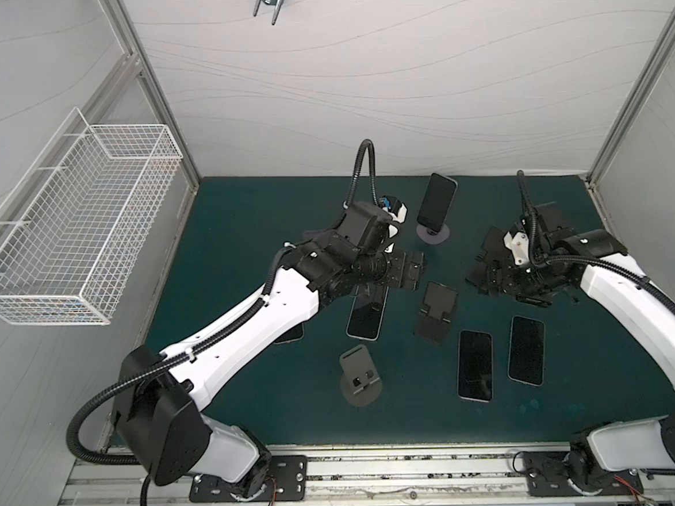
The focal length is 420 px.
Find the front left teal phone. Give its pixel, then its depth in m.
(525, 334), 0.922 m
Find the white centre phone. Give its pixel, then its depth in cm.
(356, 325), 93.4 cm
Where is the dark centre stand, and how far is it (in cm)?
(435, 315), 91.5 cm
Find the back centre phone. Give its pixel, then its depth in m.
(440, 192), 1.008 m
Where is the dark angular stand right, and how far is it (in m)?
(487, 271), 0.762 m
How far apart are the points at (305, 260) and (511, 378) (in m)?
0.557
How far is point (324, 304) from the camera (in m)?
0.548
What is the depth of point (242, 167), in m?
1.241
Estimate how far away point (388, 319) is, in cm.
95.1
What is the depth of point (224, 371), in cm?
44.8
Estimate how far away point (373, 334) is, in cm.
92.6
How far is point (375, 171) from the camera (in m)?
0.679
